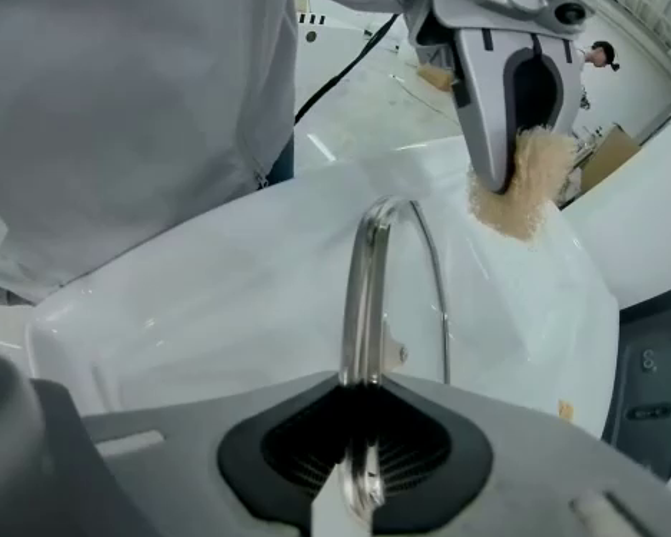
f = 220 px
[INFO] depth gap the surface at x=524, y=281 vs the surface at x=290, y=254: 5.7 cm
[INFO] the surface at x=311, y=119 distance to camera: 129.2 cm
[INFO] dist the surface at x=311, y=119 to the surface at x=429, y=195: 139.1 cm
